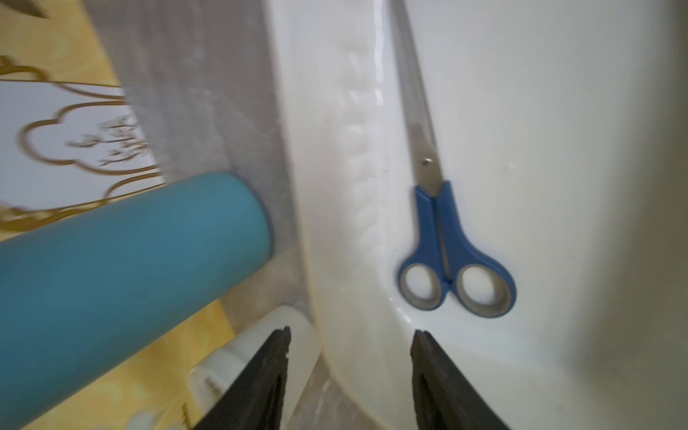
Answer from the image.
What's the forward offset of the blue scissors from the fingertips along the tool axis? 2.3 inches.
Left of the end effector or right of it, where's the blue scissors? Right.
